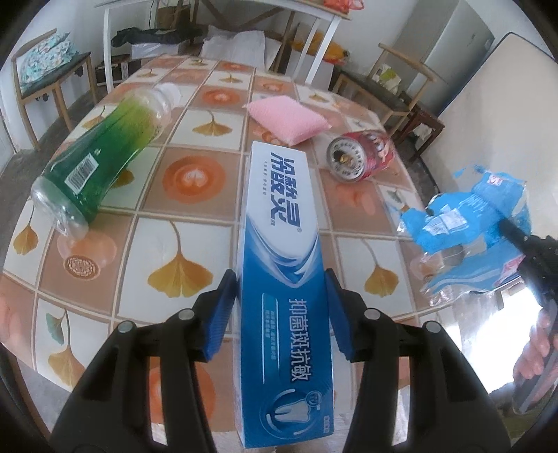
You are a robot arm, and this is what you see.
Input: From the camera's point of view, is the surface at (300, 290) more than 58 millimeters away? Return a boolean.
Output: true
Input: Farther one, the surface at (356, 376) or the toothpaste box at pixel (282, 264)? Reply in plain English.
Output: Between the surface at (356, 376) and the toothpaste box at pixel (282, 264), the greater distance from the camera belongs to the surface at (356, 376).
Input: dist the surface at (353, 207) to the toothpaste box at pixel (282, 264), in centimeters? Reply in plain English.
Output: The distance from the surface at (353, 207) to the toothpaste box at pixel (282, 264) is 16.9 centimeters.
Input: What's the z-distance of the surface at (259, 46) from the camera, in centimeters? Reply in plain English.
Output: The estimated depth of the surface at (259, 46) from the camera is 105.5 centimeters.
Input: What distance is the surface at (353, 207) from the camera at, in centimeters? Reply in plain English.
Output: The estimated depth of the surface at (353, 207) from the camera is 25.1 centimeters.
